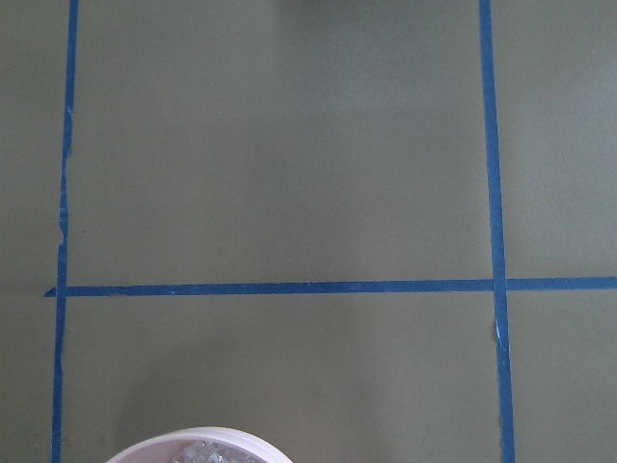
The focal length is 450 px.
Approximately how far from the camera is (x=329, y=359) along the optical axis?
39.0 cm

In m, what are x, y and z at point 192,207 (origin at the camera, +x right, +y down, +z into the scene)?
(-0.110, -0.021, 0.420)

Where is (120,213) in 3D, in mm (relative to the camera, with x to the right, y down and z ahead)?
(-182, -16, 429)

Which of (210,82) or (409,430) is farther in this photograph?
(210,82)

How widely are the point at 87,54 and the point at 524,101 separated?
1.385 ft

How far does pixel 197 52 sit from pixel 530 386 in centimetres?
42.5

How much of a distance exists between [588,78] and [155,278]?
425mm

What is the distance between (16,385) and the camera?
42.8 cm

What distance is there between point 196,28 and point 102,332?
0.31m

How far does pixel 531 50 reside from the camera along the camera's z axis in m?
0.39

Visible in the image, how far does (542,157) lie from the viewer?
0.38m

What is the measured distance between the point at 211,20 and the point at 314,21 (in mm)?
102

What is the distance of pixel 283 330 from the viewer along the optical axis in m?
0.40

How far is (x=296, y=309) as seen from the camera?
398 mm

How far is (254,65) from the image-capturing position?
42.4cm

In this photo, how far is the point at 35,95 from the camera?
1.488 ft

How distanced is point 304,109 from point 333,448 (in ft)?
0.99

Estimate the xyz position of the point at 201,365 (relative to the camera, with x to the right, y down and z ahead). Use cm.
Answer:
(-9.9, 12.3, 40.5)

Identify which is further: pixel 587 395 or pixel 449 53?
pixel 449 53

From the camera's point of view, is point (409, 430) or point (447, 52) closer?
point (409, 430)

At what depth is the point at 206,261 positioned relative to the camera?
0.41 m
